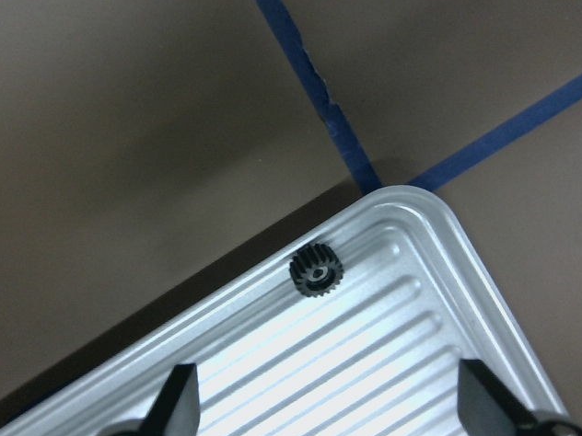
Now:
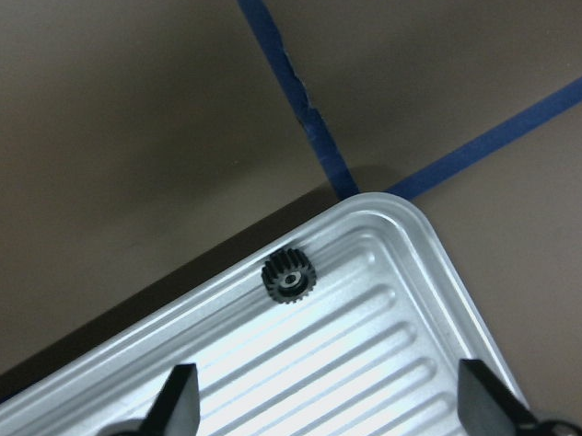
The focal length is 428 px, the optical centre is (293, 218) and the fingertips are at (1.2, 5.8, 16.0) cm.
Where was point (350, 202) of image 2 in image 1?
[374, 196]
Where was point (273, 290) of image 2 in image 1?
[301, 285]
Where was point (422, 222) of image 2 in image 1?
[446, 212]
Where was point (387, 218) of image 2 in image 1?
[410, 210]
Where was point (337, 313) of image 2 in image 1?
[364, 304]
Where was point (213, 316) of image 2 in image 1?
[244, 311]
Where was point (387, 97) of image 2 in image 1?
[406, 90]
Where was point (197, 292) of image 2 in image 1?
[227, 288]
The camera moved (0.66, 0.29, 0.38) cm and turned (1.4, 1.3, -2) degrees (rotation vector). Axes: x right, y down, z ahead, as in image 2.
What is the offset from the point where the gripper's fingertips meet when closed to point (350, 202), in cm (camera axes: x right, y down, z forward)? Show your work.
Match in image 1: (374, 196)
Lens distortion: small
Corrected for the turn = (374, 196) rotated by (-1.4, -1.3, 2) degrees = (364, 209)
Shift in x = 364 - 350 = 14 px
Pixels from centre = 364 - 293 = 71 px
Depth = (focal length × move right - pixels from centre × move ahead) / shift = (428 × 0.66 - 71 × 0.38) / 14 = (282.48 - 26.98) / 14 = 255.5 / 14 = 18.2 cm
Right of the camera = (x - centre x) × depth / focal length = (350 - 293) × 18.2 / 428 = 2.4 cm
Down from the camera = (y - centre y) × depth / focal length = (202 - 218) × 18.2 / 428 = -0.7 cm
Offset = (right, down, depth) - fingertips = (2.4, -0.7, 18.2) - (1.2, 5.8, 16.0) = (1.2, -6.5, 2.2) cm
Between the fingers? no
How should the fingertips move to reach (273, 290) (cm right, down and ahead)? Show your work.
Match in image 1: (301, 285)
Lens distortion: small
Corrected for the turn = (301, 285) rotated by (-1.4, -1.3, 2) degrees = (289, 296)
Shift in x = 289 - 273 = 16 px
Pixels from centre = 289 - 293 = -4 px
Depth = (focal length × move right - pixels from centre × move ahead) / shift = (428 × 0.66 - (-4) × 0.38) / 16 = (282.48 - (-1.52)) / 16 = 284 / 16 = 17.8 cm
Right of the camera = (x - centre x) × depth / focal length = (273 - 293) × 17.8 / 428 = -0.8 cm
Down from the camera = (y - centre y) × depth / focal length = (290 - 218) × 17.8 / 428 = 3.0 cm
Offset = (right, down, depth) - fingertips = (-0.8, 3.0, 17.8) - (1.2, 5.8, 16.0) = (-2.0, -2.8, 1.8) cm
Between the fingers? no
